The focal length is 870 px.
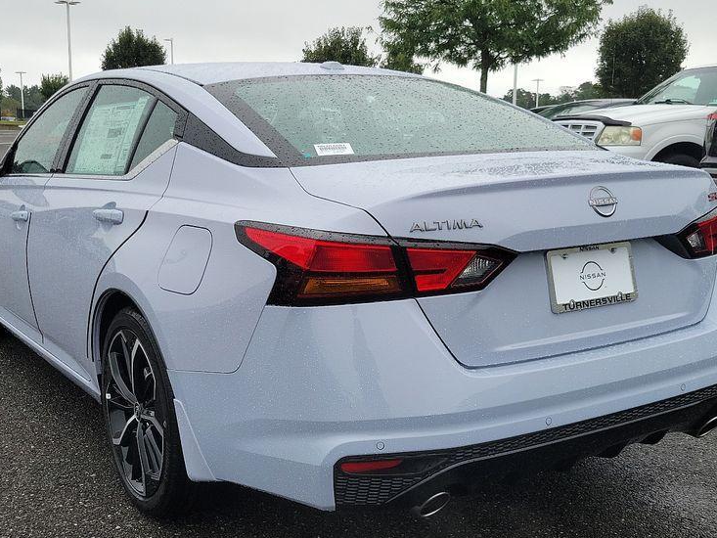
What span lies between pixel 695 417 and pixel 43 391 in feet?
9.60

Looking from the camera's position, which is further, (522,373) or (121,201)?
(121,201)

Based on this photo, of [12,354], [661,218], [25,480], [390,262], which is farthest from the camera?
[12,354]

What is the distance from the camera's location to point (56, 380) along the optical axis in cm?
429

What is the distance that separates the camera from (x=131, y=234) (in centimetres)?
276

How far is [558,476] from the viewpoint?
3.25 m

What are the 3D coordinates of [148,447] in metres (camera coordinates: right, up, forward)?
(-0.68, -0.58, 2.80)

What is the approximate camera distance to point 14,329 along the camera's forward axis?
4079 mm

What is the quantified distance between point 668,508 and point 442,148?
1460 mm

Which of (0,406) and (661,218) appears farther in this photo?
(0,406)

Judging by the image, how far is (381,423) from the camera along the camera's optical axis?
2098 mm

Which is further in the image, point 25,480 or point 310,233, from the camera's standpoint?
point 25,480

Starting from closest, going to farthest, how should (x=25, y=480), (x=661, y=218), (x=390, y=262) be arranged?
(x=390, y=262), (x=661, y=218), (x=25, y=480)

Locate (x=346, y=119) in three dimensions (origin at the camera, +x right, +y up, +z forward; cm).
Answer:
(-4, 48, 286)

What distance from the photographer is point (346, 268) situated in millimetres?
2095

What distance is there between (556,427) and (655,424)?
1.32 feet

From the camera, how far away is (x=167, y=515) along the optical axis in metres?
2.74

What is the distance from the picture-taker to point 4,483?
3.11m

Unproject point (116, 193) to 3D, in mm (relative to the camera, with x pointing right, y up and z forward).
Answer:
(-829, 260, 2977)

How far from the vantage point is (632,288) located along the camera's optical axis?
247cm

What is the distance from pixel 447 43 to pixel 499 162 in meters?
26.4

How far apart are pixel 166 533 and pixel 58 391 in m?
1.63

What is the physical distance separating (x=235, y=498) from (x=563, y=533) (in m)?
1.10
